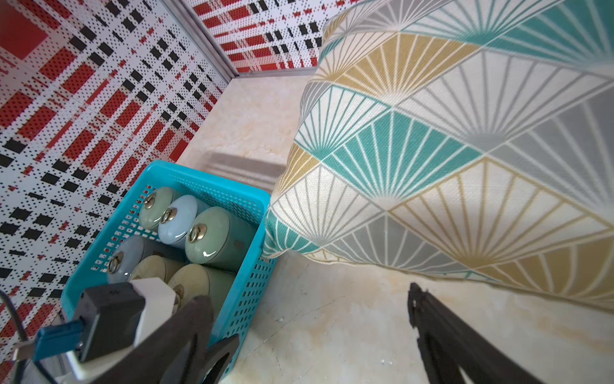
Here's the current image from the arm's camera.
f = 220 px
With the grey canister at pixel (186, 207) and the yellow-green canister at pixel (197, 280) compared, the object at the greater distance from the fingertips is the grey canister.
between the pillow at pixel (448, 173) and the green canister at pixel (220, 235), the one farther from the fingertips is the green canister.
